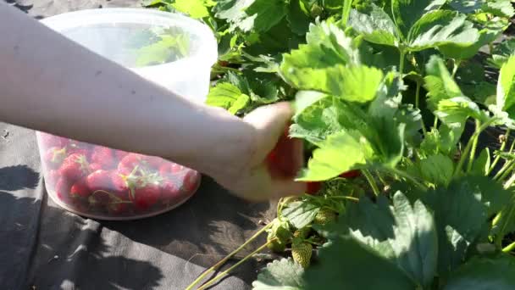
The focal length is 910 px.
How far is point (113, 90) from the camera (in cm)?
66.3
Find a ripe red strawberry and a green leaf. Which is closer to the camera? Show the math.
Ripe red strawberry: at (285, 157), depth: about 78.1 cm
Green leaf: at (463, 216), depth: about 66.8 cm
Depths: 66.8 < 78.1
Closer: green leaf
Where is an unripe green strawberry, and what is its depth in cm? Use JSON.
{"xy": [279, 235], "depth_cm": 93.9}
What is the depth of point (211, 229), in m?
1.01
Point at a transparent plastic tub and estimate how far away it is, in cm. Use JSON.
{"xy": [118, 170], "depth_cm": 103.1}
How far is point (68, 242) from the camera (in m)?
1.00
